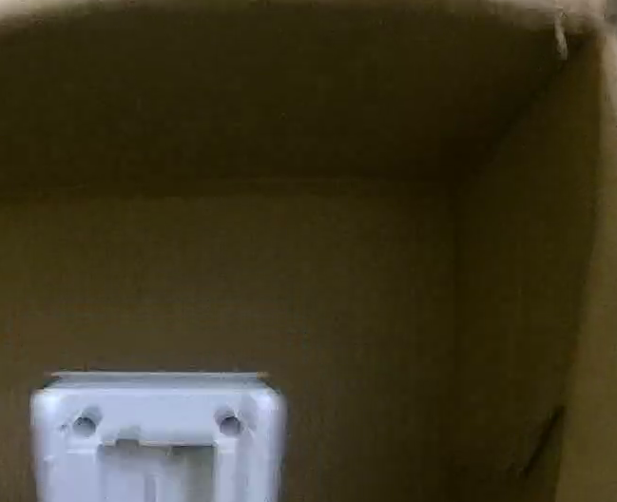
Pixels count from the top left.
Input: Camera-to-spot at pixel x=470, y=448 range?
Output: 6.0 in
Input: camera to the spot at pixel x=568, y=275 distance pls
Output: 4.0 in
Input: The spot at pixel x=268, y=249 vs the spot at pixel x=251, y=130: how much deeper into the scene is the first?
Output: 1.6 in
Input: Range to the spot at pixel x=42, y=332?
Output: 6.7 in
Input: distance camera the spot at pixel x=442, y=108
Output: 4.8 in
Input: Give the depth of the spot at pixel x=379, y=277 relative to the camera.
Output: 6.9 in
